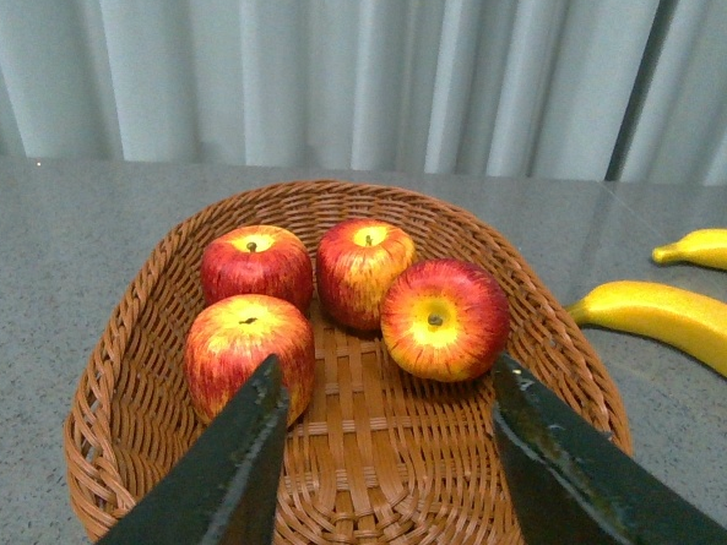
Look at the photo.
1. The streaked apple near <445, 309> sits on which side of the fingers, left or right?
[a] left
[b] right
b
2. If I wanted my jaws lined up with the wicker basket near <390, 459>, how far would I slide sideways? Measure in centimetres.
right 2.0 cm
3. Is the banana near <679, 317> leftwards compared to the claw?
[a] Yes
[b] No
b
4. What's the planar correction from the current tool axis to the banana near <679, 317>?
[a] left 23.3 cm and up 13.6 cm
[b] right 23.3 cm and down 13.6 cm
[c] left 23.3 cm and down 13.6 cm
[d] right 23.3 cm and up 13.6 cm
b
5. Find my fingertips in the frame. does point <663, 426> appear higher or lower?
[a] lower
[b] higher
a
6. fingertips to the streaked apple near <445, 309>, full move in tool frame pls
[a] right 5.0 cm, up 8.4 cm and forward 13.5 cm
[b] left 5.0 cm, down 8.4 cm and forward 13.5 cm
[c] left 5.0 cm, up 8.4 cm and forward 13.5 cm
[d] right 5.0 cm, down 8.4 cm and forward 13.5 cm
d
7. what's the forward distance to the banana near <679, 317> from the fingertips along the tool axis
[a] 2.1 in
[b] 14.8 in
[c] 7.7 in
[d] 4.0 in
c
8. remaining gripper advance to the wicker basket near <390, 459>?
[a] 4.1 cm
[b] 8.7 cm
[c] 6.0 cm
b
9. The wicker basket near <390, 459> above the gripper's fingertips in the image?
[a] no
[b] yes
a
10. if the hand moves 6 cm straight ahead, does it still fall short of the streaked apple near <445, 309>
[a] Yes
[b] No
a
